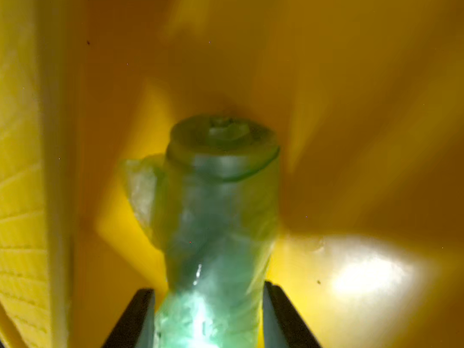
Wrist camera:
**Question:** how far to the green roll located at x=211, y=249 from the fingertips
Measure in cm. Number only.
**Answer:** 2.3

